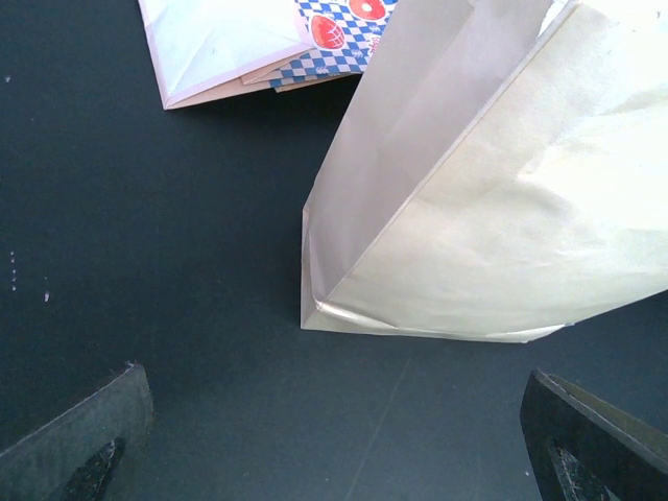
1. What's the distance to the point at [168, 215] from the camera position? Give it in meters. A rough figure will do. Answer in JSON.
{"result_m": 0.33}
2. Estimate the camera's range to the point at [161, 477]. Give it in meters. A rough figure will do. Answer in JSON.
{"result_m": 0.25}
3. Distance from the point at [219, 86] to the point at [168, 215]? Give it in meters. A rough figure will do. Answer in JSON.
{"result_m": 0.14}
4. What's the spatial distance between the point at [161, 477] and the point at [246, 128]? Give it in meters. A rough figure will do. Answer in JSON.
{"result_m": 0.29}
